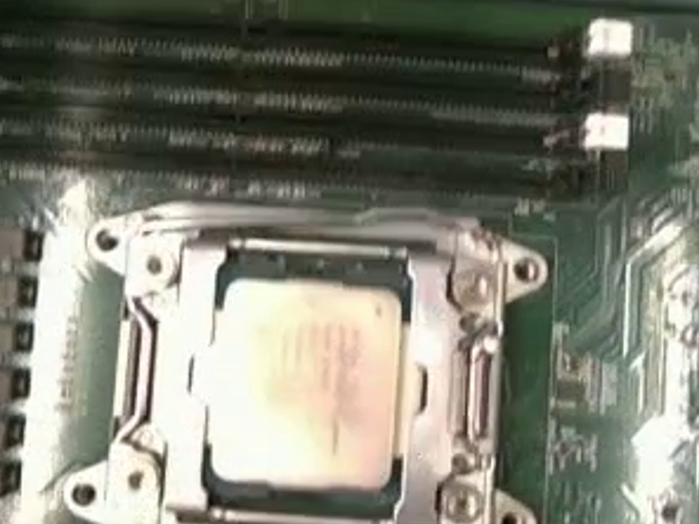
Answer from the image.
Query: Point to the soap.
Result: not found
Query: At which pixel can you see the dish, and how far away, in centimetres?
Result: can't see any dish
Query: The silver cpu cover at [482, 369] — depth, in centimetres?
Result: 20.4 centimetres
